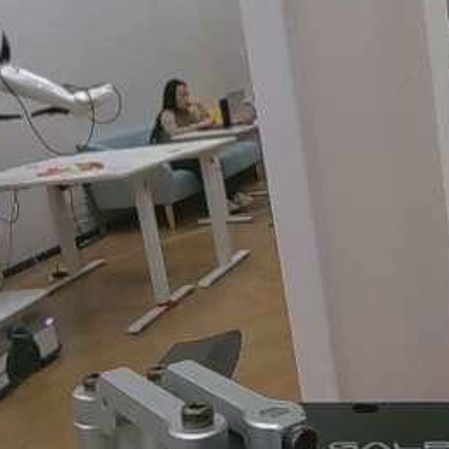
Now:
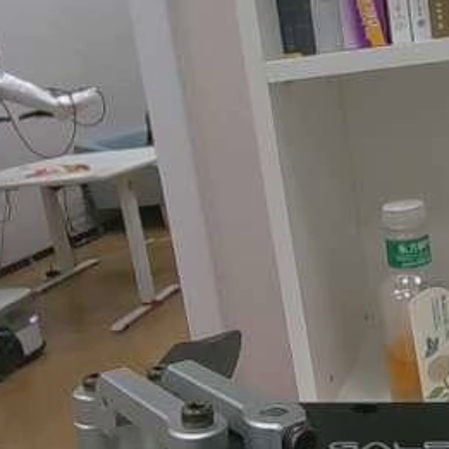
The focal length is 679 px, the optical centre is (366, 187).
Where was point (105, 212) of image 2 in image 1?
[107, 212]
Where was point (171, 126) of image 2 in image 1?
[280, 115]
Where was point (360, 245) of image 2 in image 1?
out of view
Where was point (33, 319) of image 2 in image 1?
[49, 321]
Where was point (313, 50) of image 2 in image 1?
out of view
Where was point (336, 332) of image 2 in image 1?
out of view
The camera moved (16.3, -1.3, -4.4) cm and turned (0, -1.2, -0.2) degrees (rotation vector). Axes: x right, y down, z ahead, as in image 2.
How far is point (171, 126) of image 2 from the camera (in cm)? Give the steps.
Same point in image 1: (280, 115)
Lens distortion: small
With the camera's turn undone = (280, 115) rotated by (0, 1.2, 0.2) degrees = (295, 115)
Shift in x = 295 − 171 = 124 px
Pixels from centre = 295 − 366 = -71 px
Depth = (focal length × move right − pixels from centre × move ahead) / shift = (679 × 16.3 − (-71) × (-4.4)) / 124 = (11067.7 − 312.4) / 124 = 10755.3 / 124 = 86.7 cm
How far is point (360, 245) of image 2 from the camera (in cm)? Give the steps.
Same point in image 1: out of view, so can't triangulate
Estimated depth ≈ 83.3 cm
